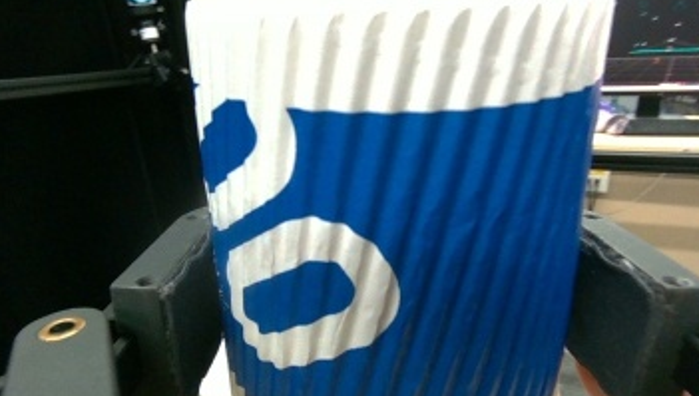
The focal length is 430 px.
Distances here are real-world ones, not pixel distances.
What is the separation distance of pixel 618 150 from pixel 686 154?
0.12m

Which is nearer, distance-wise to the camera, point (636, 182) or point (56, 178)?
point (56, 178)

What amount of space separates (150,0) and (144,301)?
1.28 metres

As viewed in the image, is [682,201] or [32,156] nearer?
[32,156]

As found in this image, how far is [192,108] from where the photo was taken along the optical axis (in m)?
1.23

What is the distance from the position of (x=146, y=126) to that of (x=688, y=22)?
1688 millimetres

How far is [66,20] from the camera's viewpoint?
0.97m

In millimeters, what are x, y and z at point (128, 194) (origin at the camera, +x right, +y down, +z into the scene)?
(-587, -10, 1145)

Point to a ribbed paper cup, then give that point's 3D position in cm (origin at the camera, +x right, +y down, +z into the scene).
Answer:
(399,257), at (0.6, 0.8, 5.4)

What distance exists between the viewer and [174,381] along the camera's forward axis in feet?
0.23

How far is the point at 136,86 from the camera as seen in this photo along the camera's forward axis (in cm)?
113.9

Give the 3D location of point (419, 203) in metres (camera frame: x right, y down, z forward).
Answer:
(0.008, 0.001, 0.052)

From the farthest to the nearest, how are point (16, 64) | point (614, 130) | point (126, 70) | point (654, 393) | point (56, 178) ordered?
point (614, 130)
point (126, 70)
point (56, 178)
point (16, 64)
point (654, 393)

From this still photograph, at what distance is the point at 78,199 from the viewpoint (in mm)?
1031

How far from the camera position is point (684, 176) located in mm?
1220

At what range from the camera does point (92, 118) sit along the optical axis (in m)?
1.05

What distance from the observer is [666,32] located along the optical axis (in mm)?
1410

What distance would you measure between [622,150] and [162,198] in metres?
1.18
